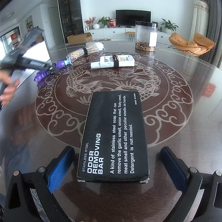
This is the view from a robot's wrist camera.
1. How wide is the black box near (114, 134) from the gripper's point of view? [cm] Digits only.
6.3
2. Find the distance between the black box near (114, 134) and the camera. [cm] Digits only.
10.2
